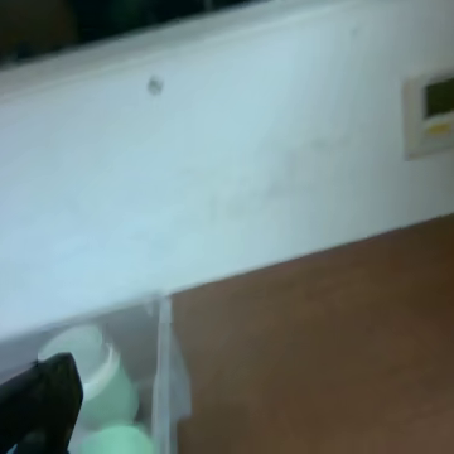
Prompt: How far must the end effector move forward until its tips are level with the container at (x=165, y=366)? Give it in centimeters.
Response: 23.1

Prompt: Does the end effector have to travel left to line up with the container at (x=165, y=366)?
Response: Yes

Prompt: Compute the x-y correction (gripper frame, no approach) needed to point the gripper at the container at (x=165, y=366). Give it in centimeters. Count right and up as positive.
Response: -10.9, -21.8

